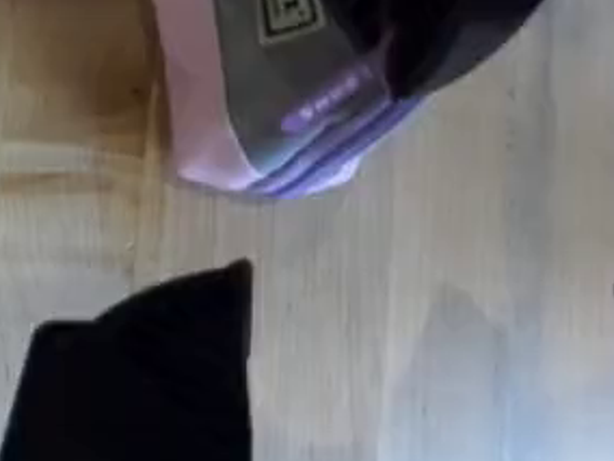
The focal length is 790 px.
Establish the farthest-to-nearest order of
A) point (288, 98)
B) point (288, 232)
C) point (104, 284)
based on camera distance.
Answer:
point (288, 232), point (104, 284), point (288, 98)

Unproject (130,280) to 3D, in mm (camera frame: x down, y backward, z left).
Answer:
(17, -258, 59)

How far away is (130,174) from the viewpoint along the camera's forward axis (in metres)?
0.263

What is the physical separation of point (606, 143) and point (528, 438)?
0.403 ft

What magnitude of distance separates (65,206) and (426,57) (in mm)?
142

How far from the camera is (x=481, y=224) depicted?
0.305 meters

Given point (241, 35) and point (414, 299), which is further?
point (414, 299)

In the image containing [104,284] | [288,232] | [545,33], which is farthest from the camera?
[545,33]

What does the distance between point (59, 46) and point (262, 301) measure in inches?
4.33

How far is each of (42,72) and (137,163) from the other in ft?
0.141

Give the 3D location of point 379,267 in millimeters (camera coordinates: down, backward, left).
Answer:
(13, -288, -26)

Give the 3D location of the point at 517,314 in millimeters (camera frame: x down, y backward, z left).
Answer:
(32, -305, -80)

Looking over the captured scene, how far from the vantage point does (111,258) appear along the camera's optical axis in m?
0.257

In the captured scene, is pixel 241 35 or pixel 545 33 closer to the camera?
pixel 241 35

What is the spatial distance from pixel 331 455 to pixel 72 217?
4.73 inches

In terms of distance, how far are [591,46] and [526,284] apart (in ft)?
0.342

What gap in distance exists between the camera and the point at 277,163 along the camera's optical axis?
234 millimetres

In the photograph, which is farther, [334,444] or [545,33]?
[545,33]

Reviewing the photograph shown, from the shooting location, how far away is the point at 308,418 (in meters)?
0.272

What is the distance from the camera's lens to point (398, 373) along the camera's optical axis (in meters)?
0.285

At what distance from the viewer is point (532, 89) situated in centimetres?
32.1

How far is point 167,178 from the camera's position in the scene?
26.7 cm

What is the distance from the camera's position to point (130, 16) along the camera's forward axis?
270mm
